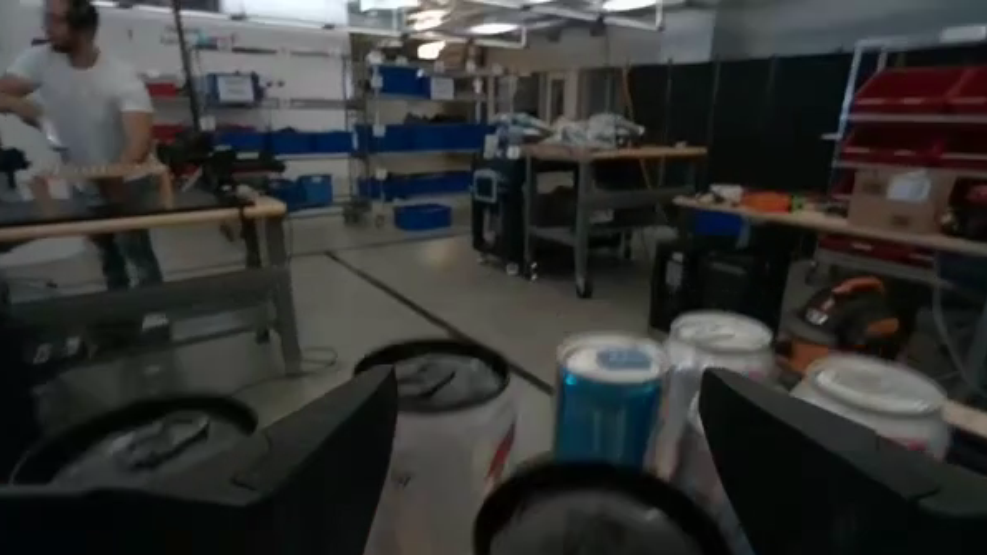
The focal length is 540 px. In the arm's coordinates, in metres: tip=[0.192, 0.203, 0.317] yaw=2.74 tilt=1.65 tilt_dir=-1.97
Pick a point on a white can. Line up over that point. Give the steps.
White can: pixel (865, 388)
Spot straight below the gripper: (555, 523)
Error right in the image ≈ 0.153 m
Error up in the image ≈ 0.125 m
Image right, in the arm's axes = (cos(yaw), sin(yaw)) = (cos(2.74), sin(2.74)) = (-0.920, 0.391)
Image up, in the arm's axes = (-sin(yaw), cos(yaw)) = (-0.391, -0.920)
Move = error right · image right + error up · image up = 0.153 · (-0.920, 0.391) + 0.125 · (-0.391, -0.920) = (-0.190, -0.055) m
Target = tip + move = (0.192, 0.203) + (-0.190, -0.055) = (0.002, 0.148) m
Distance to move = √((-0.190)² + (-0.055)²) = 0.198 m
Lined up to begin with (within 0.02 m)? 0.198 ≥ 0.02, so no
